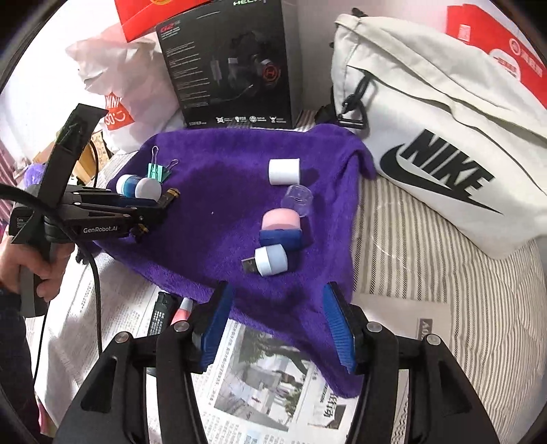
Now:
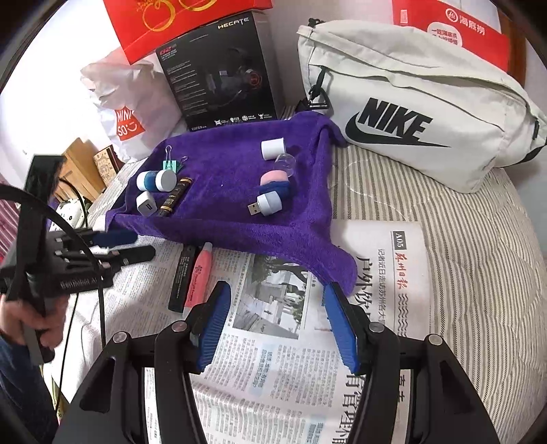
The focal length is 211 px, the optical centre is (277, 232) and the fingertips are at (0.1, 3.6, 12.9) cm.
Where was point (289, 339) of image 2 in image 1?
[277, 430]
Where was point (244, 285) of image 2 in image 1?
[230, 363]
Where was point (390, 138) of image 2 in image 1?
[436, 185]
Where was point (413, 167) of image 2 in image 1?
[451, 221]
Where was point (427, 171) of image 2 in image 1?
[466, 231]
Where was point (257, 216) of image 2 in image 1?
[253, 275]
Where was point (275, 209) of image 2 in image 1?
[277, 270]
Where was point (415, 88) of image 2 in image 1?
[481, 130]
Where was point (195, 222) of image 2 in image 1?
[174, 268]
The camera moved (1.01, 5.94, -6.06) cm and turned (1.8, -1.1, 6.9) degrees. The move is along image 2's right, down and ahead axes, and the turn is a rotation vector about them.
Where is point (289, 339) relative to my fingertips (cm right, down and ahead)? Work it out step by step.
Match in image 1: (277, 430)
Lens distortion: too large to triangulate
Depth: about 15.9 cm
Right of the camera: about 1.0 cm
Down from the camera: about 8.9 cm
Offset = (right, down, depth) - fingertips = (1.0, 8.9, 15.9) - (0.1, 3.6, 12.9) = (0.9, 5.3, 3.0) cm
Is that point where the fingertips would close? no
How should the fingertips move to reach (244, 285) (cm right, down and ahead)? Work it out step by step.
Match in image 1: (230, 363)
Lens distortion: too large to triangulate
Depth: about 19.6 cm
Right of the camera: about -3.2 cm
Down from the camera: about 5.1 cm
Offset = (right, down, depth) - fingertips = (-3.2, 5.1, 19.6) - (0.1, 3.6, 12.9) = (-3.3, 1.5, 6.7) cm
Is that point where the fingertips would close? no
